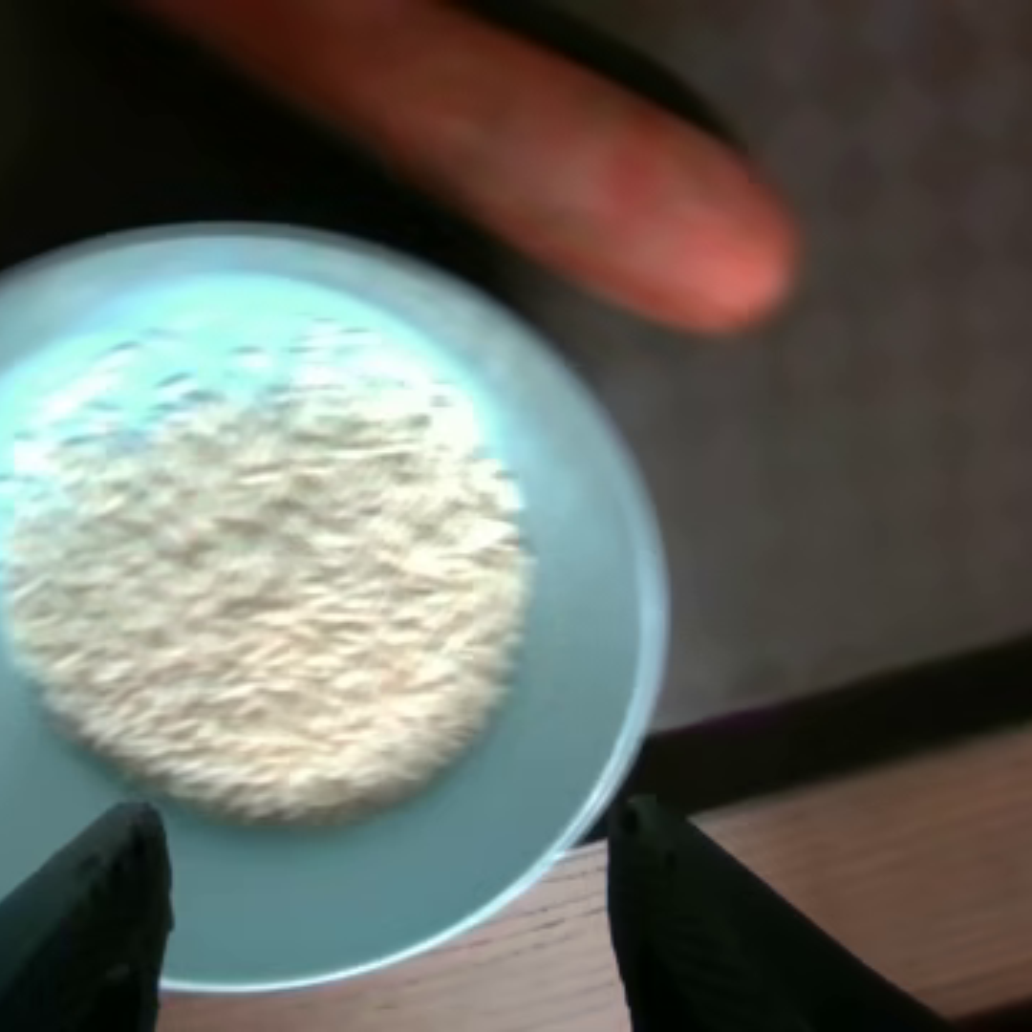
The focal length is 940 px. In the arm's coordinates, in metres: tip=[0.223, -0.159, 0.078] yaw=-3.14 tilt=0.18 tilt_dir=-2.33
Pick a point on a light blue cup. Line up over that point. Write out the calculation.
Light blue cup: pixel (308, 904)
Where the gripper would land: (334, 585)
Offset right in the picture: about -0.006 m
Offset up in the picture: about -0.050 m
Picture right, in the arm's axes = (cos(yaw), sin(yaw)) = (cos(-3.14), sin(-3.14)) = (-1.000, -0.002)
Picture up, in the arm's axes = (-sin(yaw), cos(yaw)) = (0.002, -1.000)
Move = offset right * picture right + offset up * picture up = -0.006 * (-1.000, -0.002) + (-0.050) * (0.002, -1.000) = (0.006, 0.050) m
New position = tip + move = (0.223, -0.159) + (0.006, 0.050) = (0.229, -0.109) m
Length of the move = sqrt(0.006^2 + 0.050^2) = 0.050 m
Already lined up (within 0.02 m)? 0.050 >= 0.02, so no
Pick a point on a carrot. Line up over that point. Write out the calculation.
Carrot: pixel (594, 182)
Where the gripper would land: (334, 585)
Offset right in the picture: about 0.037 m
Offset up in the picture: about 0.066 m
Picture right, in the arm's axes = (cos(yaw), sin(yaw)) = (cos(-3.14), sin(-3.14)) = (-1.000, -0.002)
Picture up, in the arm's axes = (-sin(yaw), cos(yaw)) = (0.002, -1.000)
Move = offset right * picture right + offset up * picture up = 0.037 * (-1.000, -0.002) + 0.066 * (0.002, -1.000) = (-0.037, -0.066) m
New position = tip + move = (0.223, -0.159) + (-0.037, -0.066) = (0.186, -0.225) m
Length of the move = sqrt((-0.037)^2 + (-0.066)^2) = 0.076 m
Already lined up (within 0.02 m)? 0.076 >= 0.02, so no
